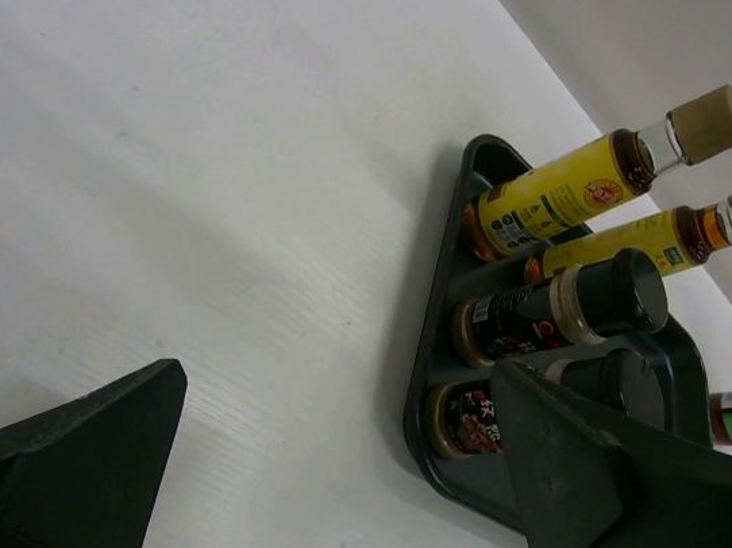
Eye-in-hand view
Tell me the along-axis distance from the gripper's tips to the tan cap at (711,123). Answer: Approximately 5.3 inches
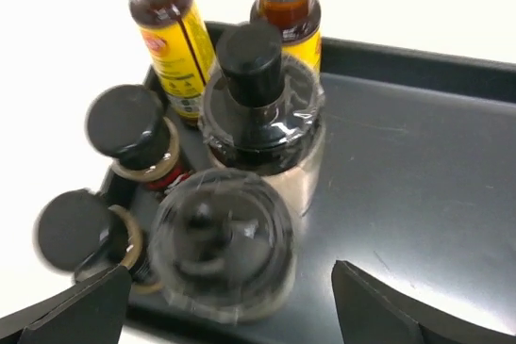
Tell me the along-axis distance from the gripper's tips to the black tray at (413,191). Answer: Approximately 4.0 inches
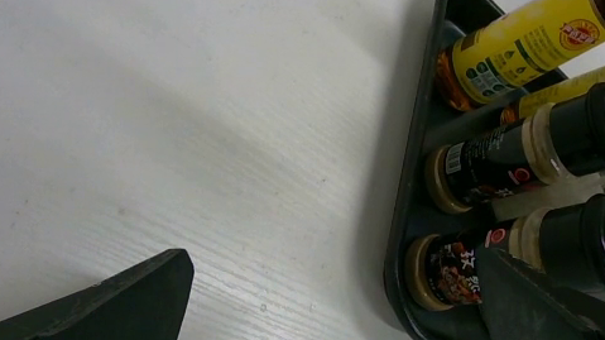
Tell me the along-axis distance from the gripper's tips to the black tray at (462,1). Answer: Approximately 8.9 inches
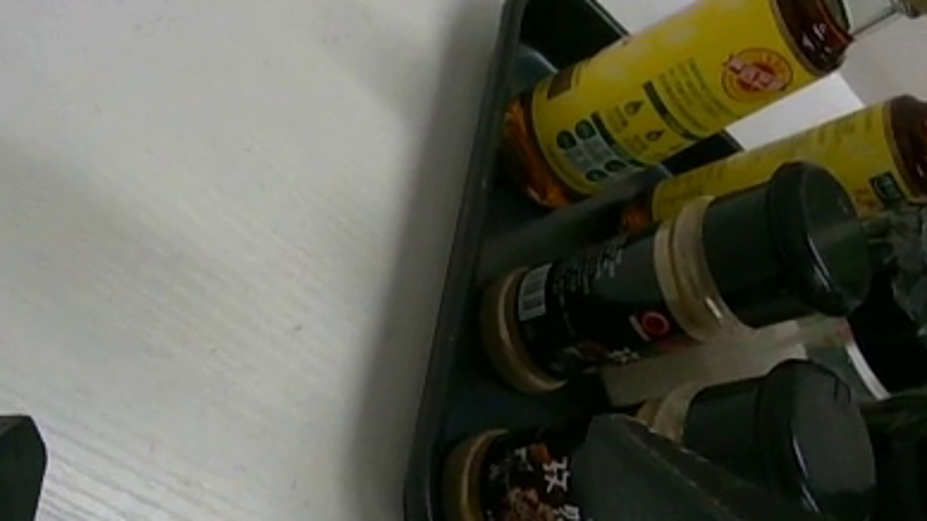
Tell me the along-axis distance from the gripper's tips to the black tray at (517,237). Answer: Approximately 5.9 inches
